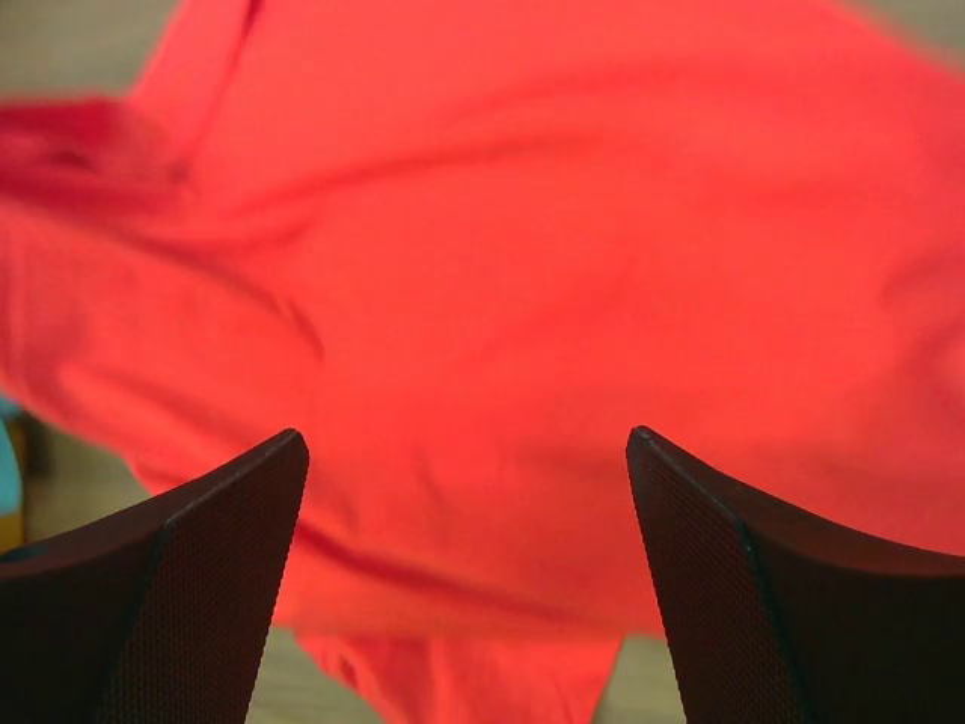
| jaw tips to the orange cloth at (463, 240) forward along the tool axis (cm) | 15 |
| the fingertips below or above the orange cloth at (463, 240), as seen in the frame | below |
